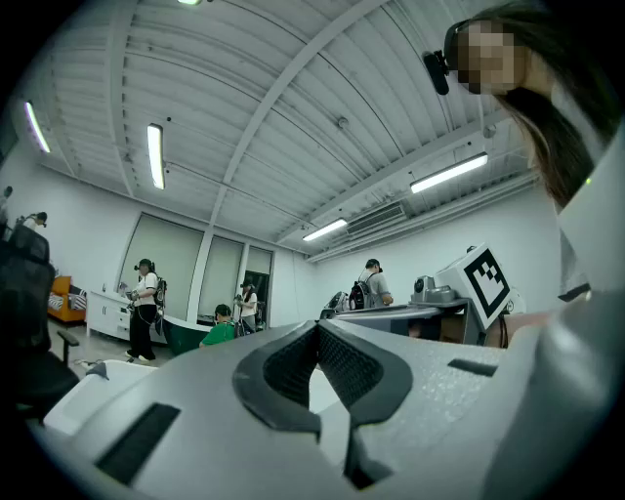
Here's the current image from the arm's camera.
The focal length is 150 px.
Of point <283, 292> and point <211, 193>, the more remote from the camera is point <283, 292>.
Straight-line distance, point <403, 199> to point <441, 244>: 1.26 m.
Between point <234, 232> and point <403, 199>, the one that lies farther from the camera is point <234, 232>.
